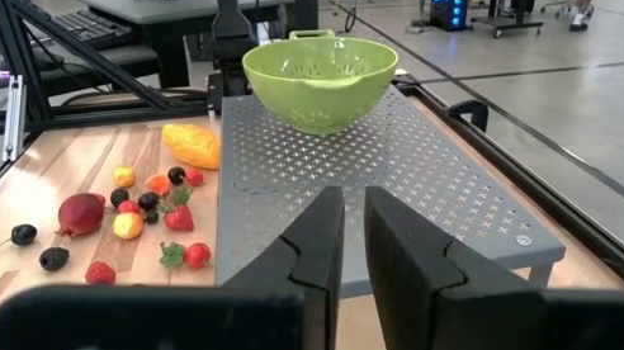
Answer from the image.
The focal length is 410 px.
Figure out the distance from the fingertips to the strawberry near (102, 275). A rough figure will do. about 16 in
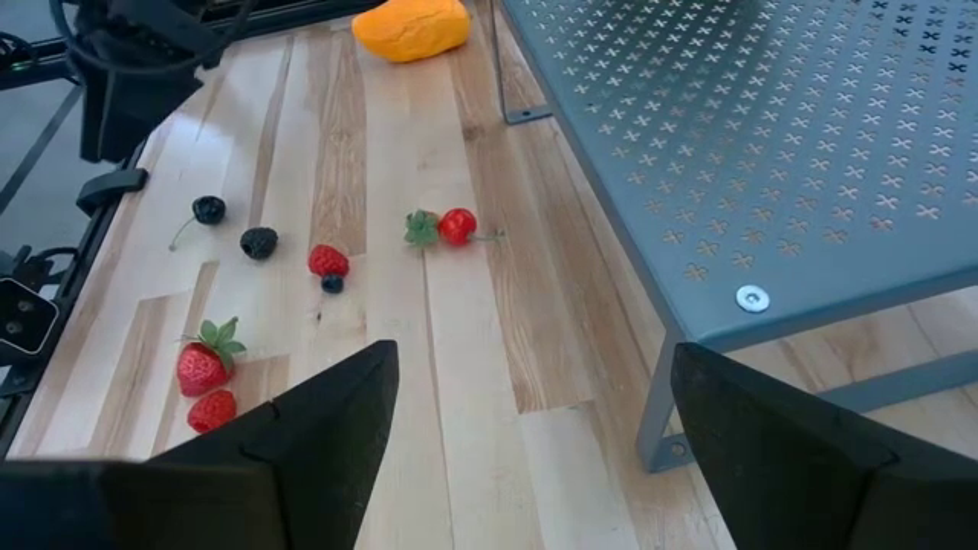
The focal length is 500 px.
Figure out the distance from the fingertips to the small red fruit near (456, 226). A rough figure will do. about 10 in
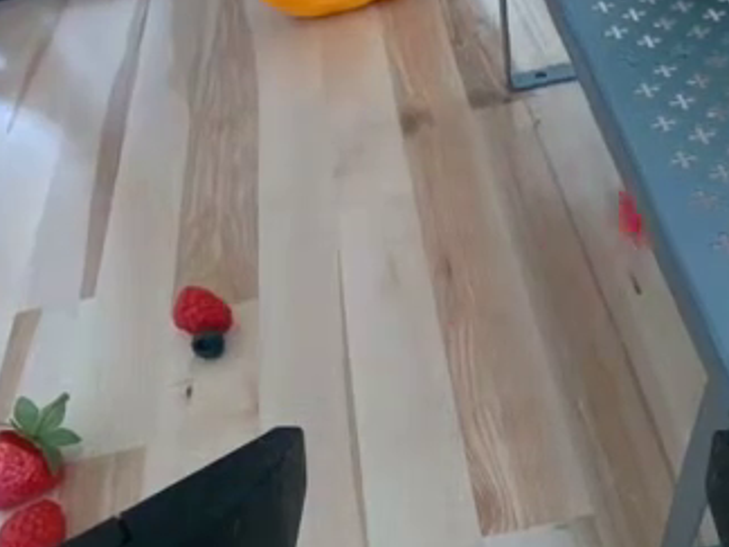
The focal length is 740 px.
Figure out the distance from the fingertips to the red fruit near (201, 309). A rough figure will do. about 11 in
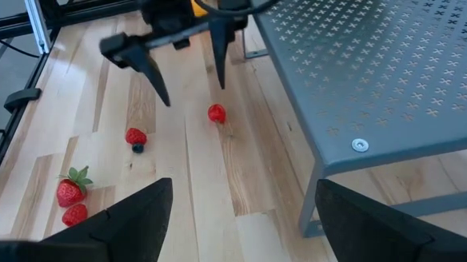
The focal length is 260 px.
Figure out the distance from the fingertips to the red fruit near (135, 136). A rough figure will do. about 11 in
